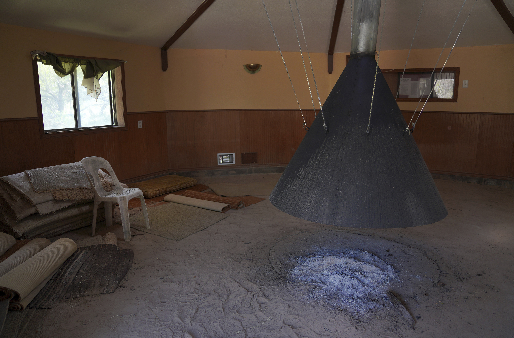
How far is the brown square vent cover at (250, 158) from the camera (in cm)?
656.6
